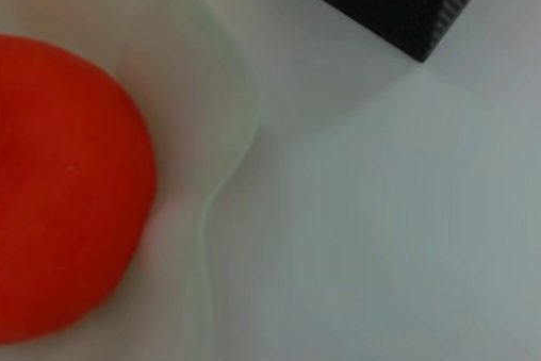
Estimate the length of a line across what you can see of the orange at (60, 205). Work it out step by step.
Physical size ≈ 7.8 cm
Edge pixels: (60, 48), (60, 329)
Size in the image = 329 − 48 = 281 px
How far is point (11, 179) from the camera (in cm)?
16.2
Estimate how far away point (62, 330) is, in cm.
20.2
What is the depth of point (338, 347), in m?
0.20
